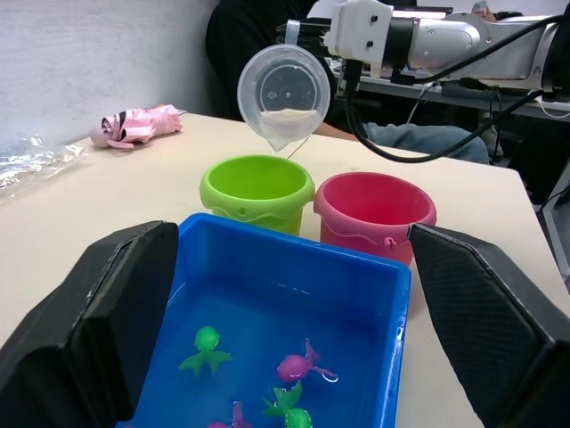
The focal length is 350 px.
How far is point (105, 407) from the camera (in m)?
0.064
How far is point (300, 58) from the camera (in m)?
0.333
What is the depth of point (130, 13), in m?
0.754
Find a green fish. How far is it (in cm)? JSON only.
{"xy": [207, 341], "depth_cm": 26.9}
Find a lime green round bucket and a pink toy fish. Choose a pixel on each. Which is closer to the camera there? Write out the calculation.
Lime green round bucket: at (273, 202), depth: about 33.1 cm
Pink toy fish: at (294, 369), depth: about 24.9 cm
Comparison: 24.9 < 33.1
Answer: pink toy fish
